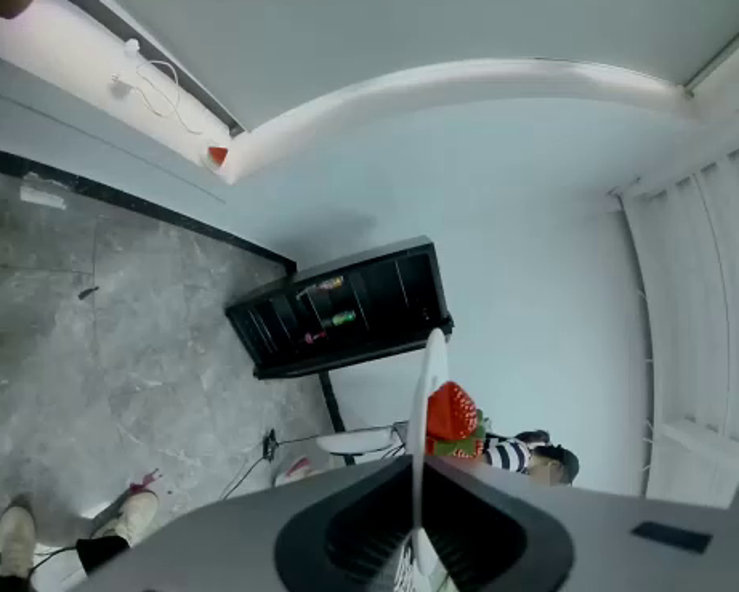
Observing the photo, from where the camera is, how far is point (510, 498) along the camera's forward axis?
0.167 feet

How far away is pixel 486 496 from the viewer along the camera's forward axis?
56mm

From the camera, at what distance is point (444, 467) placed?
0.264ft

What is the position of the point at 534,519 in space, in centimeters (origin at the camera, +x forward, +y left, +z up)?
(3.9, -4.4, -6.1)

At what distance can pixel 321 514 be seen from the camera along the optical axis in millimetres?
58

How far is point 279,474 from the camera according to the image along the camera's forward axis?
1.16 meters

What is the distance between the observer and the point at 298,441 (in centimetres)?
139.5

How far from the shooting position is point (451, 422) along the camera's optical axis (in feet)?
0.35

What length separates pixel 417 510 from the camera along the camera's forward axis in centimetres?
8.2

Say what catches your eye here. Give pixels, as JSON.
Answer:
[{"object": "plate", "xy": [427, 395]}]
